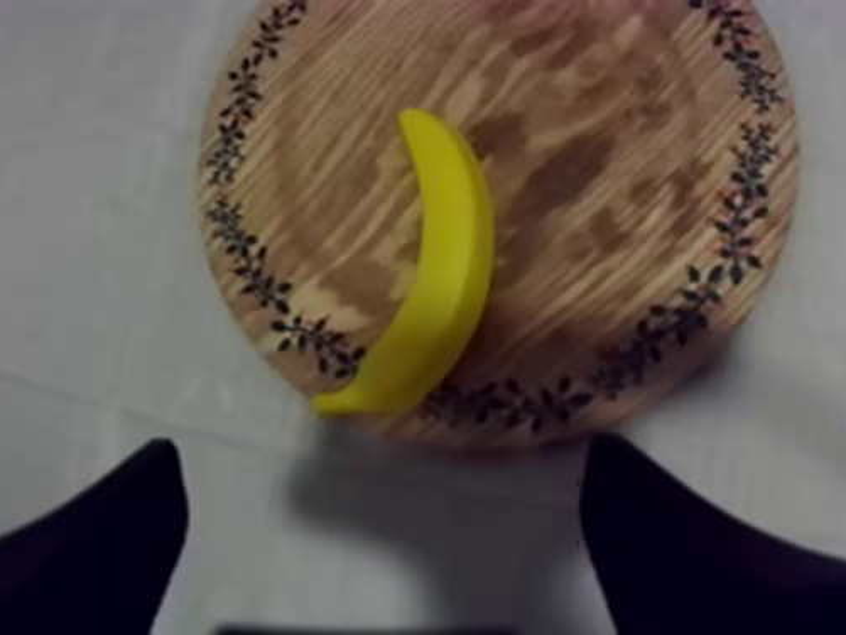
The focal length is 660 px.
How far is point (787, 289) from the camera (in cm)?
25.8
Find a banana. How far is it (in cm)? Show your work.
Position in the image: (411, 358)
Endpoints: (379, 413), (464, 139)
Apparent size = √((464 − 379)² + (413 − 139)²) = 287 px
Actual size ≈ 12.3 cm
Depth = focal length × actual size ÷ apparent size = 660 × 12.3 ÷ 287 = 28.3 cm
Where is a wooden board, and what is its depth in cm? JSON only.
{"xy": [617, 102], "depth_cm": 28.7}
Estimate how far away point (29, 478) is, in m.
0.358
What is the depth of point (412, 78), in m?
0.318
